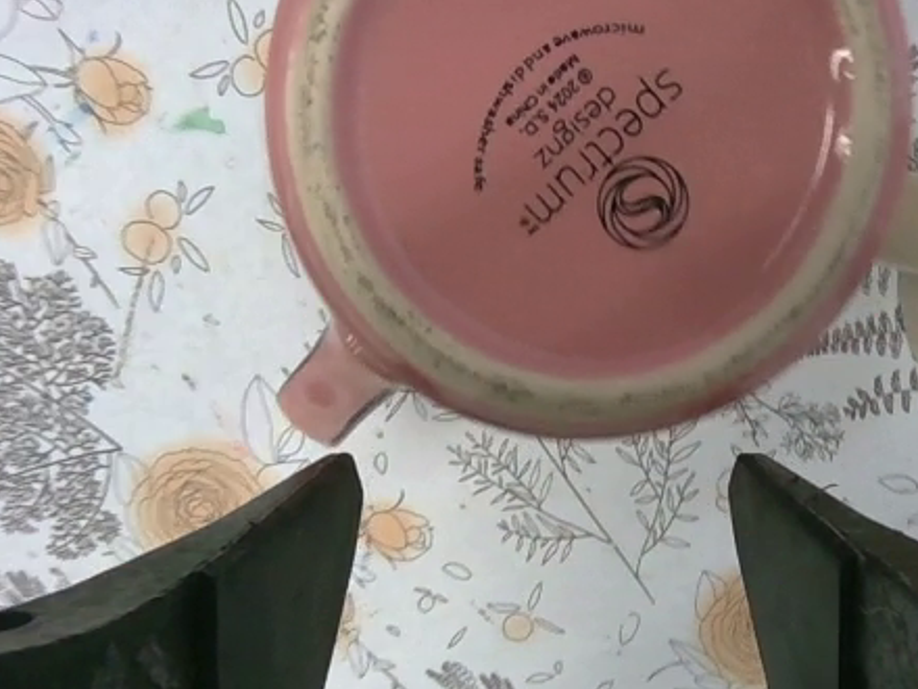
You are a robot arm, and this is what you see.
> In this image, how far are the gripper's fingertips from the mug located at [589, 107] in m? Format: JSON
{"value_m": 0.070}
